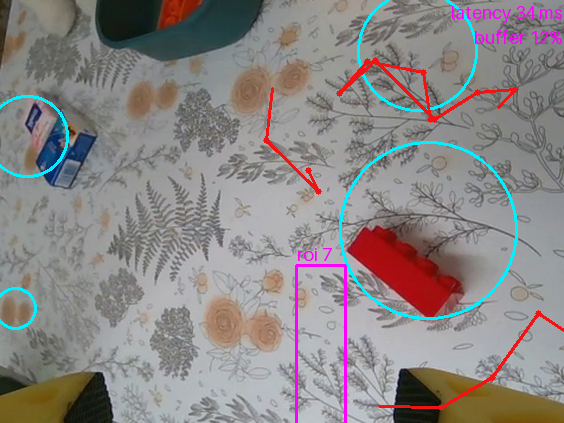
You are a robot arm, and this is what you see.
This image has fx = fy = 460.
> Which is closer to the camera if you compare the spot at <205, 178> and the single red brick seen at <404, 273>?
single red brick seen at <404, 273>
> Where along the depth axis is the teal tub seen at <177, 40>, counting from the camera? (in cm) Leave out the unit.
38.9
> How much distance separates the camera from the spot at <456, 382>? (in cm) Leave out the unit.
8.5
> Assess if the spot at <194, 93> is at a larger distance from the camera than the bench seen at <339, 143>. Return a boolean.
True
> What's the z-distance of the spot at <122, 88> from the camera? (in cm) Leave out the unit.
49.6
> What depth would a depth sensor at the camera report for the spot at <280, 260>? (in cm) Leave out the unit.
35.3
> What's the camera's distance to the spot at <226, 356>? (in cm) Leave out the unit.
36.7
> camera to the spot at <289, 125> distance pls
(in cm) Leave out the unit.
36.6
